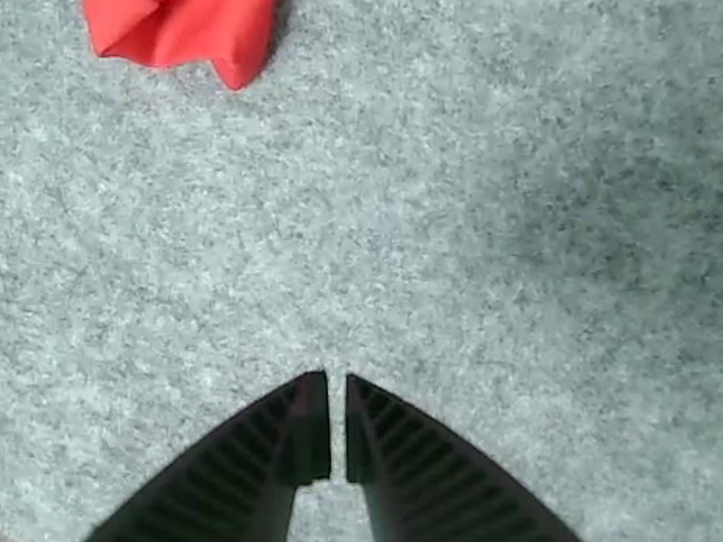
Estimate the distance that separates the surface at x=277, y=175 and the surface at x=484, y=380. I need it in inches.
3.2
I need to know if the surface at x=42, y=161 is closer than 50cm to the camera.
Yes.
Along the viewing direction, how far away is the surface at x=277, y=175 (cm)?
19.6
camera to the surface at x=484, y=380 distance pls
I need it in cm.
19.8
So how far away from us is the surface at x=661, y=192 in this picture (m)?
0.181
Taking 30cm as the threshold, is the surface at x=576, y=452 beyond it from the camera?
No.
